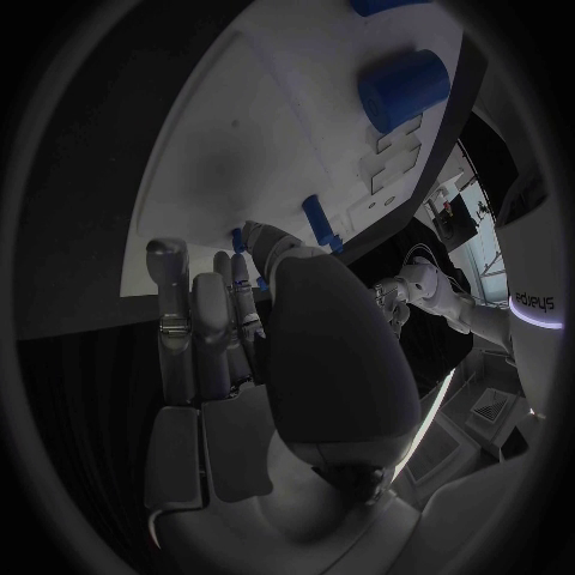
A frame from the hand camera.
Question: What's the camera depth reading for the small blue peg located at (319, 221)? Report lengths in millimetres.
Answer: roughly 136 millimeters

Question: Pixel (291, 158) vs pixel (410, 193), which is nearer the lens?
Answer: pixel (291, 158)

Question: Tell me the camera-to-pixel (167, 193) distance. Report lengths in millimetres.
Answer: roughly 71 millimeters

